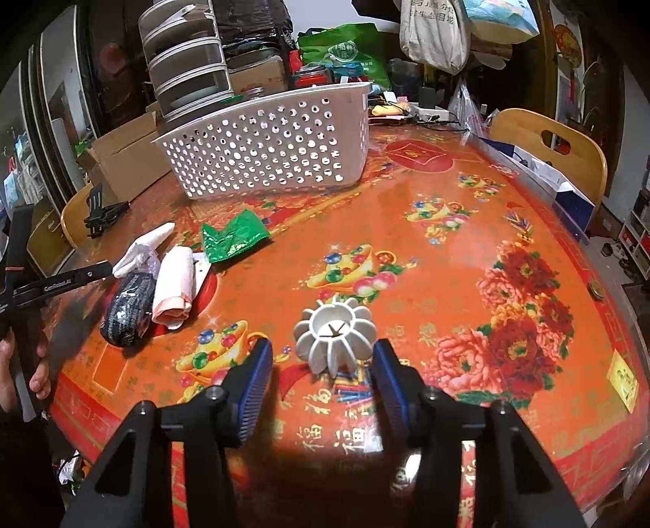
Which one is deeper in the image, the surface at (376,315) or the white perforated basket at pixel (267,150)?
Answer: The more distant is the white perforated basket at pixel (267,150).
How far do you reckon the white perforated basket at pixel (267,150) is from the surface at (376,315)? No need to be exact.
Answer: Approximately 21 cm.
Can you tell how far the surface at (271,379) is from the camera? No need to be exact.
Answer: I'd say 14 cm.
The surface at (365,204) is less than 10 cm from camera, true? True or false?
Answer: false
